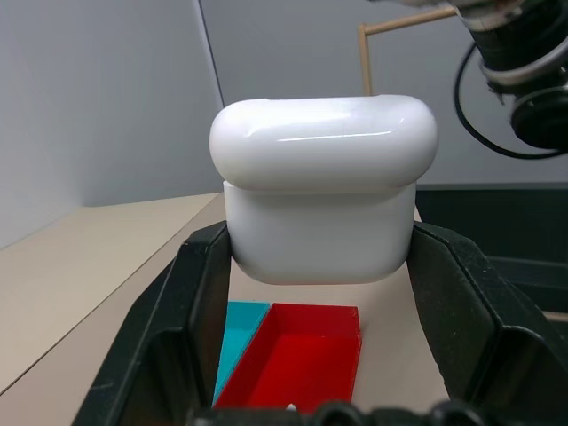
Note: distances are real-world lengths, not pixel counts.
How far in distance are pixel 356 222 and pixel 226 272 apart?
0.04 meters

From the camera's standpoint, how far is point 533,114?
0.831 ft

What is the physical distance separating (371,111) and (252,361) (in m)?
0.22

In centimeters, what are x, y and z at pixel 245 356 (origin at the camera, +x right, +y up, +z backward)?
(-2.6, -9.8, -24.1)

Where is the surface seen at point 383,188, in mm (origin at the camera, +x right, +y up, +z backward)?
(22, 6, -78)

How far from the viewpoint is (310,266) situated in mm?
92

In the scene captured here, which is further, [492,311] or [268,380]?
[268,380]

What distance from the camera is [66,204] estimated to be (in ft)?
2.52

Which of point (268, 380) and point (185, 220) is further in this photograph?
point (185, 220)

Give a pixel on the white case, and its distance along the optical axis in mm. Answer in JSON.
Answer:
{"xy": [325, 191], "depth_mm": 78}

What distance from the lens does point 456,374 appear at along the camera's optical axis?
68 millimetres

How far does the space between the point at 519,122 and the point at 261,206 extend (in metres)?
0.27

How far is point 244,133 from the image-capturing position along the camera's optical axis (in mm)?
73

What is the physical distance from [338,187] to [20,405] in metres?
0.33

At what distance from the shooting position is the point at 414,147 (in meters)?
0.07

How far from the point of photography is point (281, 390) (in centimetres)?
23.9

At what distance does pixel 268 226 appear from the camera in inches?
3.45
